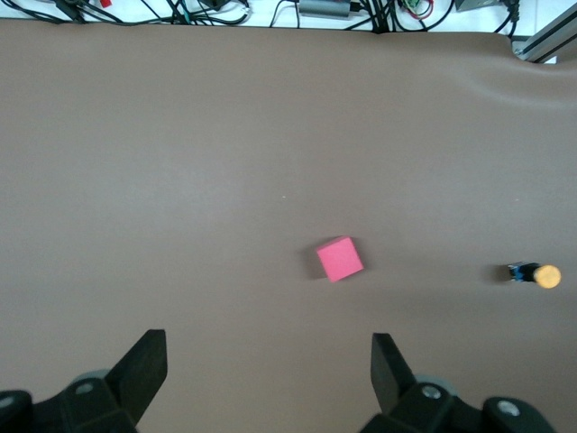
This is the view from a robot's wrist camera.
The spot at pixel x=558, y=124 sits 0.644 m from the camera.
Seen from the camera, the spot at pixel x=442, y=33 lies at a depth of 0.645 m.
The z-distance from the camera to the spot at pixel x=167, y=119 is 0.655 m.
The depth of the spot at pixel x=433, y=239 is 0.649 m.
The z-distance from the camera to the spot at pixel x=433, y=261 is 0.649 m.
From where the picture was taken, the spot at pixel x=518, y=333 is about 0.648 m away.
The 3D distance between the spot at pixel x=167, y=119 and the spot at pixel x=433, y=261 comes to 0.564 m.
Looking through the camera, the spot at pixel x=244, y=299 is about 0.654 m away.
